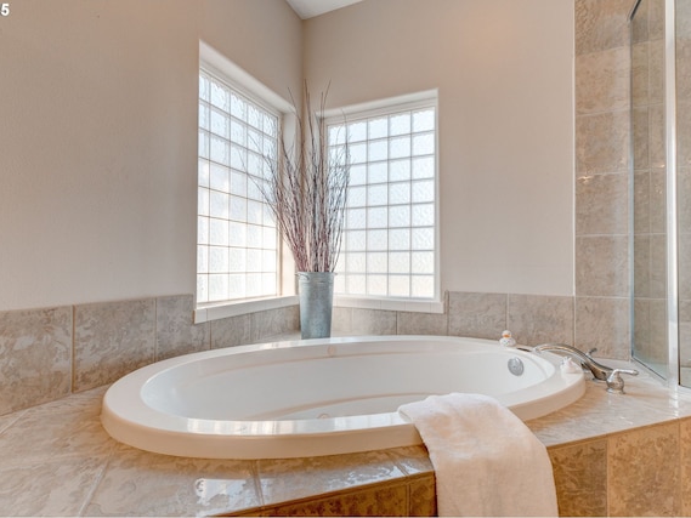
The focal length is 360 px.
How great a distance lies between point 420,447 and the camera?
2.90 feet

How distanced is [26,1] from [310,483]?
163 cm

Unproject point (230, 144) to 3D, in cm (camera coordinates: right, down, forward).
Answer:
(-70, -69, 216)

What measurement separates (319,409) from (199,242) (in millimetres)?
1077

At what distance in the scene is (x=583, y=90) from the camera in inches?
73.6

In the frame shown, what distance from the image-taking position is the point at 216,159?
6.71ft

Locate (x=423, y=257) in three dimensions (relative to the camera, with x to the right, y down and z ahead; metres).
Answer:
(0.51, -0.01, 2.34)

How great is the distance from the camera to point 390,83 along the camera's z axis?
233 centimetres

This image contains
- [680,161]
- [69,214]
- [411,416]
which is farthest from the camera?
[680,161]

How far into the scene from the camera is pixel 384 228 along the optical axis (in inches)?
97.9

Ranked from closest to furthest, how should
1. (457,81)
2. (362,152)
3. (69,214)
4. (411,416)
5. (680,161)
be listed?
(411,416) → (69,214) → (680,161) → (457,81) → (362,152)

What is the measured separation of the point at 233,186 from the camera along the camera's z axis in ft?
7.14

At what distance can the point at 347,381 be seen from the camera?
1.80 meters

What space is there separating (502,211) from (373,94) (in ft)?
3.77

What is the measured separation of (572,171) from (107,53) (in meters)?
2.19

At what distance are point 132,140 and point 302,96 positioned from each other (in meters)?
1.46

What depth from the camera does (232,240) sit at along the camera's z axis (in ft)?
7.13

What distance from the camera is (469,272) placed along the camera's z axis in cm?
211

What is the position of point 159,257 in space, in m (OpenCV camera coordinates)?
(-0.81, 0.00, 1.55)

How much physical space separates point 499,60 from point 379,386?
1935 mm

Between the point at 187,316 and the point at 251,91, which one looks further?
the point at 251,91

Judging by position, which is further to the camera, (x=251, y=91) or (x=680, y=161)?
(x=251, y=91)

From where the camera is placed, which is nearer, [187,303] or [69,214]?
[69,214]
